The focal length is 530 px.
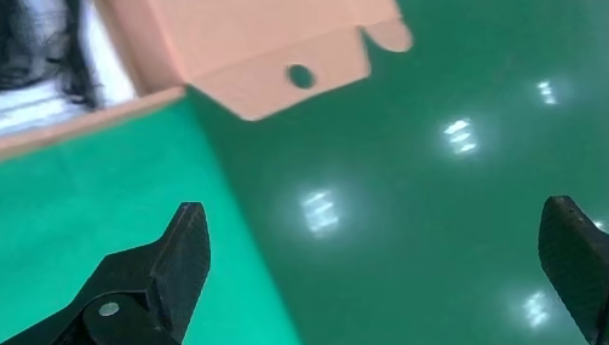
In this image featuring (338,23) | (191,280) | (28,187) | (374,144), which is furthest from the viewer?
(374,144)

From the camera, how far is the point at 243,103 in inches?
15.16

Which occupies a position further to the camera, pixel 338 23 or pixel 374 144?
pixel 374 144

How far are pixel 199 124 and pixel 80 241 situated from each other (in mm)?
133

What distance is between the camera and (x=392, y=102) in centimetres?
59.9

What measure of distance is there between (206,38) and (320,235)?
0.687ft

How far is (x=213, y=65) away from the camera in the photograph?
0.377 meters

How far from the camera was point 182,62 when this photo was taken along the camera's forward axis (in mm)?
365

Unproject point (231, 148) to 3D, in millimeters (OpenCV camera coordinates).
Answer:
(-61, -21, 458)

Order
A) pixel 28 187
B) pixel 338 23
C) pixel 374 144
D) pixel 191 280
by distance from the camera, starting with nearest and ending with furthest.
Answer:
pixel 191 280 → pixel 28 187 → pixel 338 23 → pixel 374 144

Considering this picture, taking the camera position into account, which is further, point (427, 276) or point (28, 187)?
point (427, 276)

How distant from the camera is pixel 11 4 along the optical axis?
37.0 cm

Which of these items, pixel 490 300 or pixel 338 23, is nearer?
pixel 338 23

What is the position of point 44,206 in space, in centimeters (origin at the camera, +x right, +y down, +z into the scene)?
(-17.4, 2.3, 36.5)

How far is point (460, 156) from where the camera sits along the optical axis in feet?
2.137

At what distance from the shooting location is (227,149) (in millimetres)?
456

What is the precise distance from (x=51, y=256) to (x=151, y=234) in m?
0.069

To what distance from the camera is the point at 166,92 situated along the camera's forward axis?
14.21 inches

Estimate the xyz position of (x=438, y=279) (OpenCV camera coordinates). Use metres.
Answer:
(0.150, 0.119, 0.577)

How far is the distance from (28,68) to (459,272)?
0.472m

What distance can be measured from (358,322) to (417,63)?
32.4cm

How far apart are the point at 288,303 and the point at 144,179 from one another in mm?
159

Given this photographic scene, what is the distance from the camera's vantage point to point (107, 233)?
1.259 ft
